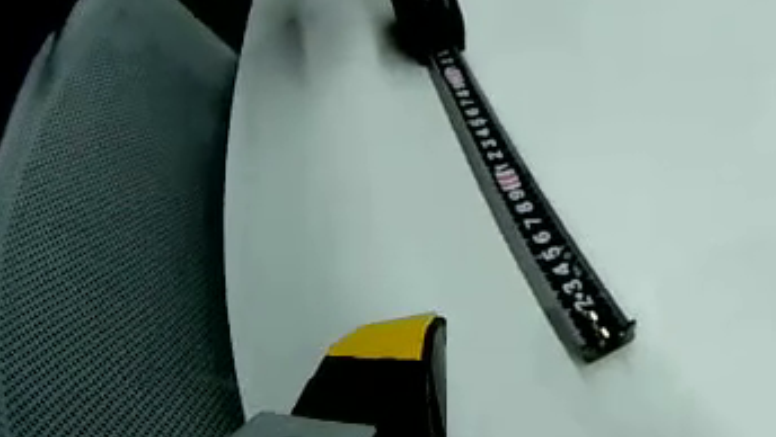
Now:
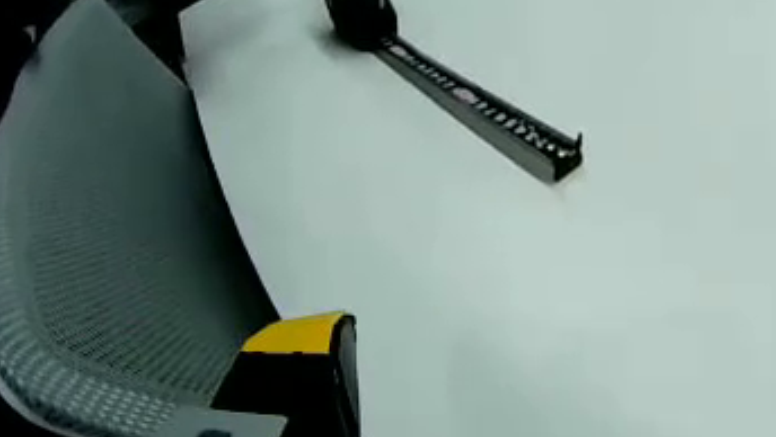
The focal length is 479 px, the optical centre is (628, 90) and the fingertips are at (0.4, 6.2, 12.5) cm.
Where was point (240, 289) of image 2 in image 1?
[219, 366]
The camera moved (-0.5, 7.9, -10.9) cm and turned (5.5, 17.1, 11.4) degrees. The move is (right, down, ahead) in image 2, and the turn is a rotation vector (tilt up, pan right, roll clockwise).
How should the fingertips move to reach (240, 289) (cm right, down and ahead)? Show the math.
In image 1: (219, 366)
Lens distortion: too large to triangulate
Depth by eye ~ 19.1 cm
Right of the camera ~ -22.5 cm
Down from the camera ~ 11.6 cm
Offset = (right, down, depth) - fingertips = (-22.5, 11.6, 19.1) - (0.4, 6.2, 12.5) = (-22.9, 5.4, 6.6) cm
Would the fingertips close on that exact spot? no
